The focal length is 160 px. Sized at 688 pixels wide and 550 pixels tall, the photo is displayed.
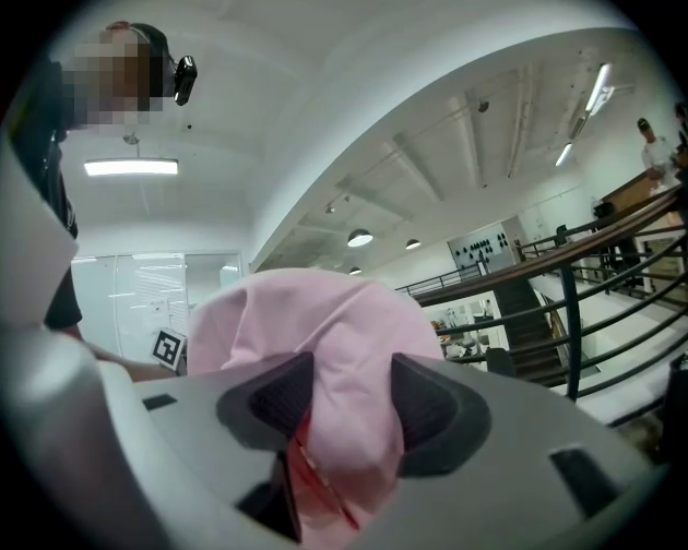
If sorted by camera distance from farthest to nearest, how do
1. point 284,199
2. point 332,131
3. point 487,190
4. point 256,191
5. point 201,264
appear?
point 487,190 > point 256,191 > point 201,264 > point 284,199 > point 332,131

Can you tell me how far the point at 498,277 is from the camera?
1.965 ft

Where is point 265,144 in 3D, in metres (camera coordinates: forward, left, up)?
(2.138, 1.296, 2.148)

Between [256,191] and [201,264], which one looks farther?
[256,191]

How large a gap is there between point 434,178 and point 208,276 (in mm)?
6125

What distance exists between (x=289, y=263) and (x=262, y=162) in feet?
13.594

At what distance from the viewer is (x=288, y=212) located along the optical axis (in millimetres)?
1754

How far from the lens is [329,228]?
513.7 centimetres

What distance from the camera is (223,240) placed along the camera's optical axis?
2.610 m

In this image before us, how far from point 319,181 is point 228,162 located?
86.29 inches

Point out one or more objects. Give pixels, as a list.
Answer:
- pink garment (310, 321)

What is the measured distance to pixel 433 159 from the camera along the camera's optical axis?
336.7 cm

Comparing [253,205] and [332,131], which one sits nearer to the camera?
[332,131]

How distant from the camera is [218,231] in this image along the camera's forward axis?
259.4 centimetres

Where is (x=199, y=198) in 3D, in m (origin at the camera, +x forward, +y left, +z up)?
(2.426, 2.830, 1.491)

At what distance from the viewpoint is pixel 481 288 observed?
0.660 m

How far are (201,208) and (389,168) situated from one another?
4183mm

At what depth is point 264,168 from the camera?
2394 millimetres
